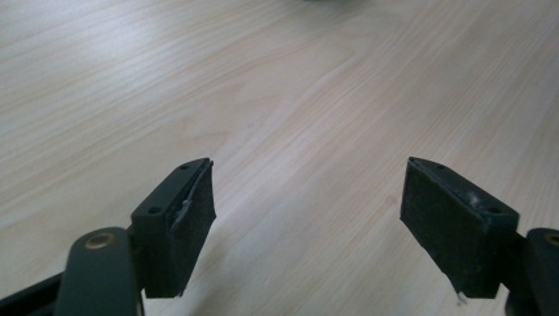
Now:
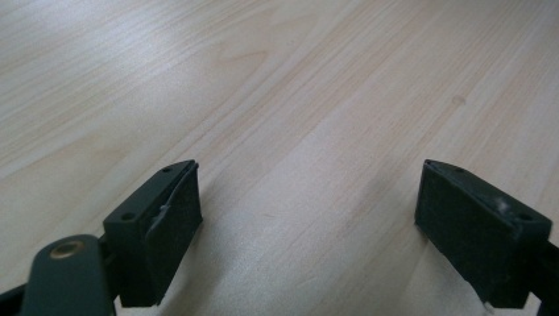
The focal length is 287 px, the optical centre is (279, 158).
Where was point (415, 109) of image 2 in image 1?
[354, 206]
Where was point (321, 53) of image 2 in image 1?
[278, 139]
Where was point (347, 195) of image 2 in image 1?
[282, 291]
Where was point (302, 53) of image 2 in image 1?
[261, 137]
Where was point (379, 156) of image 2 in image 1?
[315, 251]
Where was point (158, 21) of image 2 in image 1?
[127, 87]
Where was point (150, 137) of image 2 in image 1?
[105, 217]
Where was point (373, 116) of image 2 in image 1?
[316, 210]
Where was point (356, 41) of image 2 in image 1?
[311, 129]
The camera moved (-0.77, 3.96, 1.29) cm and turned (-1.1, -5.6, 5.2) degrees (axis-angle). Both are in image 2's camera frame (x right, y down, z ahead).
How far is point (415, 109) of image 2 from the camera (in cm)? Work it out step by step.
In image 1: (354, 206)
Lens distortion: small
Corrected for the turn = (354, 206) rotated by (1.1, 5.6, -5.2) degrees = (389, 193)
Parallax in y = 193 - 109 = 84 px
Pixels from centre = 193 - 158 = 35 px
Depth = (focal length · move down - pixels from centre · move ahead) / parallax = (287 · 3.96 - 35 · 1.29) / 84 = (1136.52 - 45.15) / 84 = 1091.37 / 84 = 13.0 cm
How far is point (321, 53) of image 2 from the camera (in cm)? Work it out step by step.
In image 1: (278, 139)
Lens distortion: small
Corrected for the turn = (278, 139) rotated by (1.1, 5.6, -5.2) degrees = (304, 132)
Parallax in y = 132 - 53 = 79 px
Pixels from centre = 132 - 158 = -26 px
Depth = (focal length · move down - pixels from centre · move ahead) / parallax = (287 · 3.96 - (-26) · 1.29) / 79 = (1136.52 - (-33.54)) / 79 = 1170.06 / 79 = 14.8 cm
